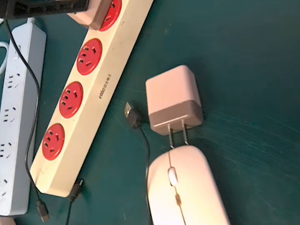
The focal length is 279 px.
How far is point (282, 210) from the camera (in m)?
0.198
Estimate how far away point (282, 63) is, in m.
0.214
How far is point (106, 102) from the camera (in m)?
0.293
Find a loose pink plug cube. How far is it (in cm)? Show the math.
Position in the image: (174, 98)
Edge pixels: (165, 71), (179, 130)
Size in the image = √((179 - 165)² + (130 - 71)²) = 61 px
Real size ≈ 4.9 cm
Depth = focal length · real size / size in the image = 279 · 4.9 / 61 = 22.4 cm
